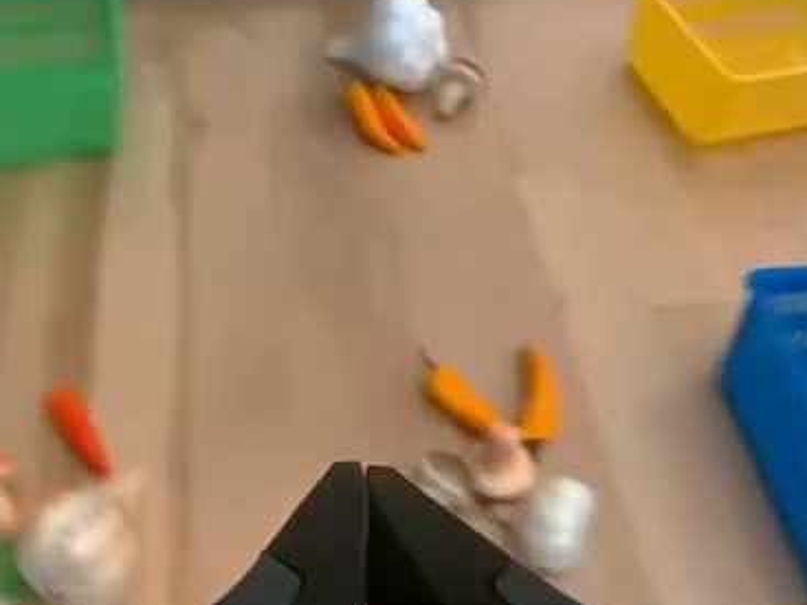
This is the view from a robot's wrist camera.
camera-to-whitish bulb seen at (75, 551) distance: 10 inches.
